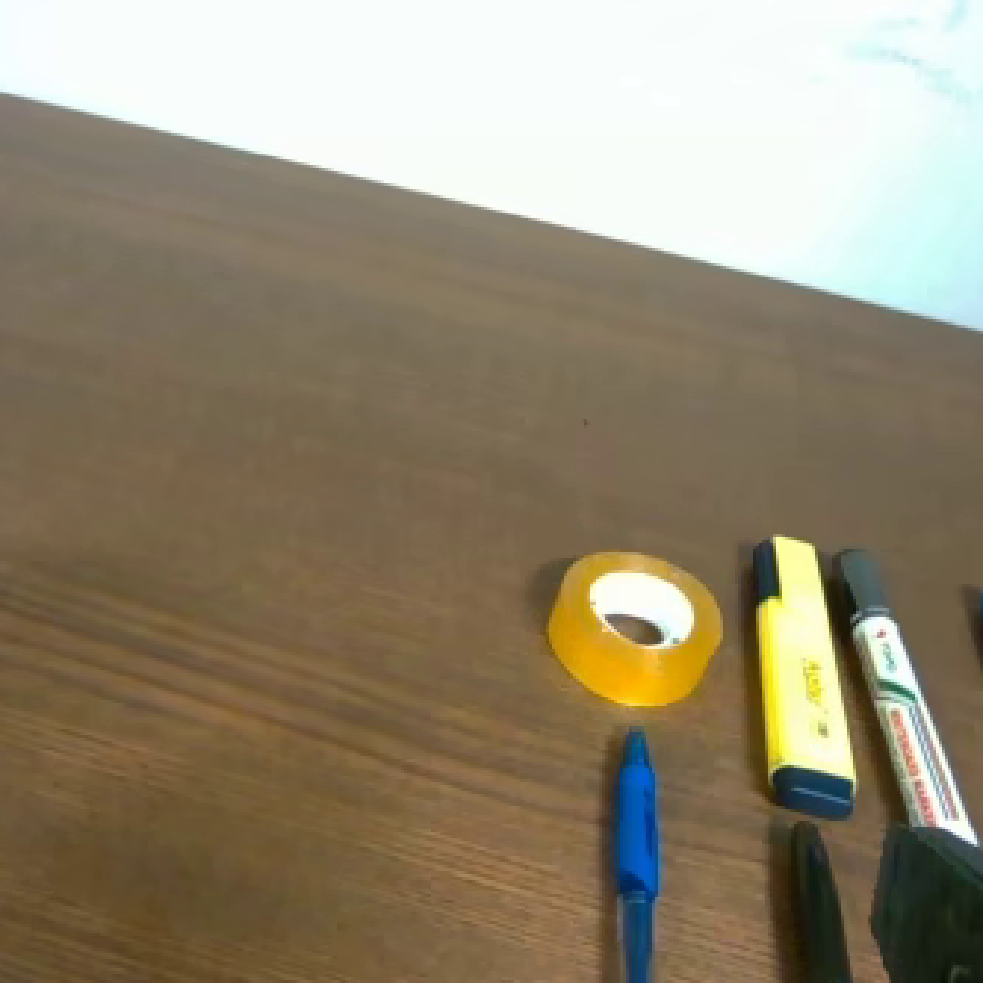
[request] What's the actual width across the yellow tape roll (centimetres)? Answer in JSON.
[reply] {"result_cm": 5.3}
[request] The yellow tape roll or the black pen near (807, 875): which one is farther away from the camera? Answer in JSON.
[reply] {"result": "yellow tape roll"}
